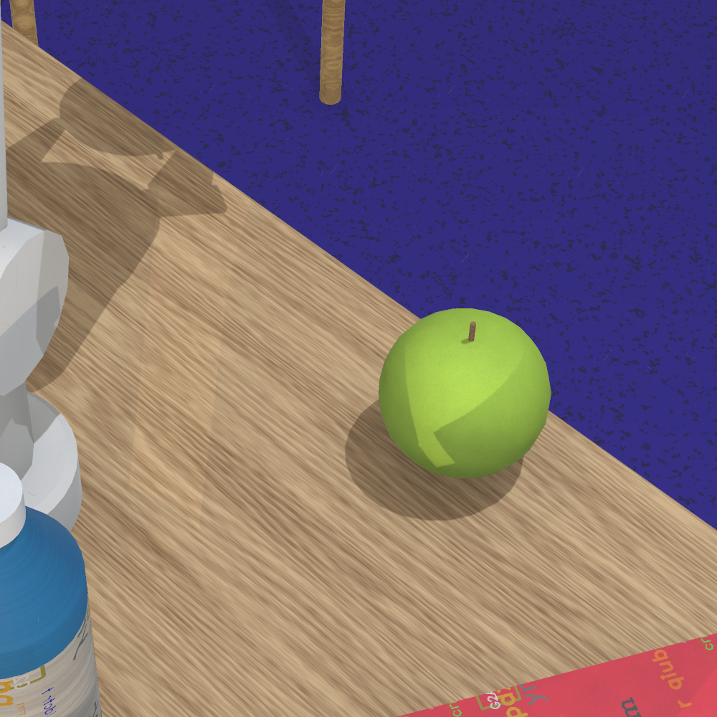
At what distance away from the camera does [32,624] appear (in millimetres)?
656

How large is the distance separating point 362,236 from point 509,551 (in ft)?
4.869

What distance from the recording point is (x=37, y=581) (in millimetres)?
655

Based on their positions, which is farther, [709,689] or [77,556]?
[709,689]

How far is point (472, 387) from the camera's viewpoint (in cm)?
80.5

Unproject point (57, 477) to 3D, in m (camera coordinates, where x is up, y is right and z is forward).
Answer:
(-0.050, -0.127, 0.802)

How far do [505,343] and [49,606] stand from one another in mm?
252

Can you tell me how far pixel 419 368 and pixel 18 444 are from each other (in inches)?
6.79

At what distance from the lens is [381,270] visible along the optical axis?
7.399 feet

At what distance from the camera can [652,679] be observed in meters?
0.762

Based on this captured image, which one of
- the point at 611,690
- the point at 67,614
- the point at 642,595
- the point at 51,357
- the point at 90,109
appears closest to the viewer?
the point at 67,614

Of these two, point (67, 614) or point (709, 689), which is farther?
point (709, 689)

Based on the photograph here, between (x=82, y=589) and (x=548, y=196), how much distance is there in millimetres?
1735

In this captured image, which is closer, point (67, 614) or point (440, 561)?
point (67, 614)

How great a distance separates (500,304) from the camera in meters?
2.226

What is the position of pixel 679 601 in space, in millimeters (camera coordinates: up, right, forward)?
(-105, 138, 814)

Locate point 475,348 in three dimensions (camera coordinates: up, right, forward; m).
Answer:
(0.004, 0.050, 0.812)

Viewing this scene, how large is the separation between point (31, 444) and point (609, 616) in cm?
25.7

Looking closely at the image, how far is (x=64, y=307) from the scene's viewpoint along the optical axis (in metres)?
0.915

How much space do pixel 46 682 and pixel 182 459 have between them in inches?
7.61

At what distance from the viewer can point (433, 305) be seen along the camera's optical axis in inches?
87.40

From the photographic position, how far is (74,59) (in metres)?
2.492

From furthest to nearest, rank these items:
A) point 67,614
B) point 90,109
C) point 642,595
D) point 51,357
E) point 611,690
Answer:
point 90,109 > point 51,357 > point 642,595 > point 611,690 > point 67,614
